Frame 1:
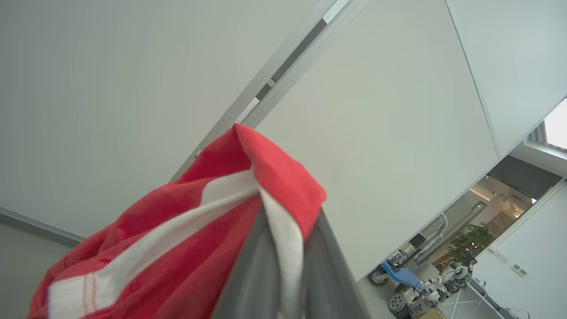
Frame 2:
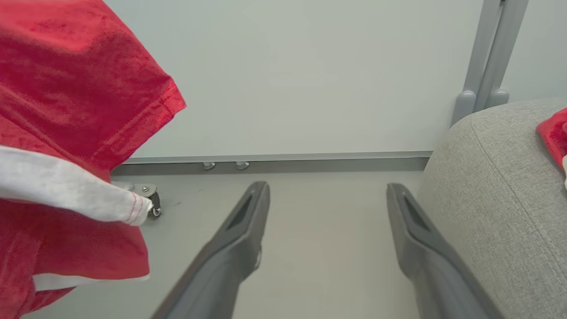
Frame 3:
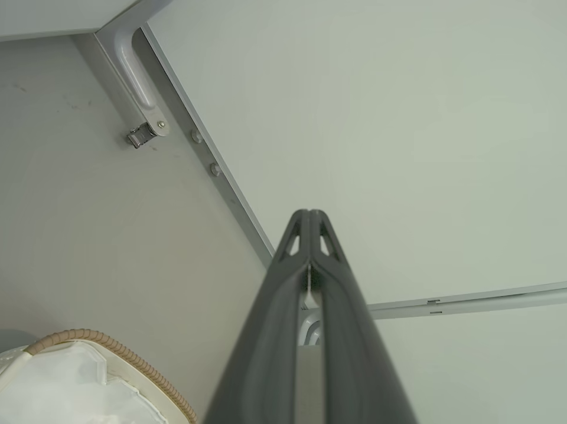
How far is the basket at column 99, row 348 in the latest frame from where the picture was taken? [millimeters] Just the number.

346

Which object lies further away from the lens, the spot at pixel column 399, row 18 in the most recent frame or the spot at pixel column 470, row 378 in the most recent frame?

spot at pixel column 470, row 378 in the most recent frame

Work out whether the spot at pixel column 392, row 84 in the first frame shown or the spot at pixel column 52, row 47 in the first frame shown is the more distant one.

spot at pixel column 392, row 84 in the first frame shown

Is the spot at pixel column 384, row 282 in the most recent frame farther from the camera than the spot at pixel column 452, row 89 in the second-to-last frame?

yes

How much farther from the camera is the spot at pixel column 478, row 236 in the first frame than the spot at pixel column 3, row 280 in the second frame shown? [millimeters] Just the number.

3414

